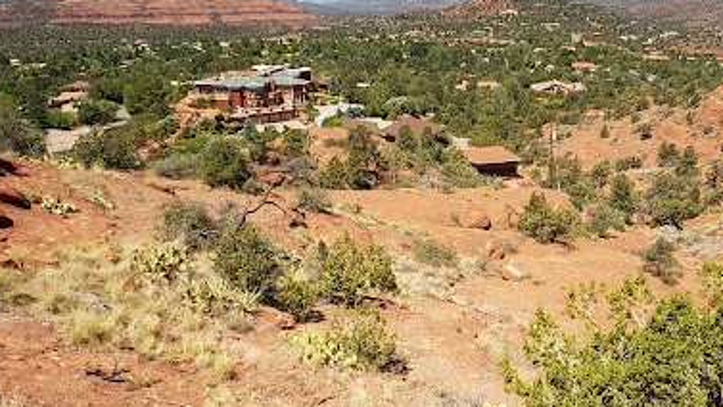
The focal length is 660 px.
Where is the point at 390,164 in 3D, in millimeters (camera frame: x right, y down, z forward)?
(1498, -1932, 32711)

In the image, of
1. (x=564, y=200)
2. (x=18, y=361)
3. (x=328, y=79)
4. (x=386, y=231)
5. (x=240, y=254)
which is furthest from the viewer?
(x=328, y=79)

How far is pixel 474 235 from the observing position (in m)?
20.6

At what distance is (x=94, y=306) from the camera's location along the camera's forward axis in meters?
9.81

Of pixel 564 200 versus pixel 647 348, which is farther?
pixel 564 200

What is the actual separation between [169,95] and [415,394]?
60.2 meters

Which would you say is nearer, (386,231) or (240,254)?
(240,254)

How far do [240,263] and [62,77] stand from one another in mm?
78537

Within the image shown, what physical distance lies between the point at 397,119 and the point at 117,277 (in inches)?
1717

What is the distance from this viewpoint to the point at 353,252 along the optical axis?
13859 millimetres

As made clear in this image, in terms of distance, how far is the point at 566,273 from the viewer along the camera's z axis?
17.4 m

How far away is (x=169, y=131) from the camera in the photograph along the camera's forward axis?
50.7 metres

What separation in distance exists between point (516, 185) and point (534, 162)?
10707 millimetres

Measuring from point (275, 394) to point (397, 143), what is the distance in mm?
33742

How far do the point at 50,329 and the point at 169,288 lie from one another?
2340 mm

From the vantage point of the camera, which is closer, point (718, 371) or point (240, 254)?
point (718, 371)

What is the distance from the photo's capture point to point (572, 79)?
2646 inches

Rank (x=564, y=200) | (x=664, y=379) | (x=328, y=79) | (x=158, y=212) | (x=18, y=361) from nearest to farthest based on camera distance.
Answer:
1. (x=664, y=379)
2. (x=18, y=361)
3. (x=158, y=212)
4. (x=564, y=200)
5. (x=328, y=79)

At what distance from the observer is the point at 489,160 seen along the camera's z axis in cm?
3421

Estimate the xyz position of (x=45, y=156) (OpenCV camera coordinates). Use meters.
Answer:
(-9.28, -1.35, 20.88)

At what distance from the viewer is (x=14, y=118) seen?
2283 centimetres

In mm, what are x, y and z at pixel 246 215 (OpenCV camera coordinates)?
(-2646, 310, 15841)

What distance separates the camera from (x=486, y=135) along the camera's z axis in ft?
156
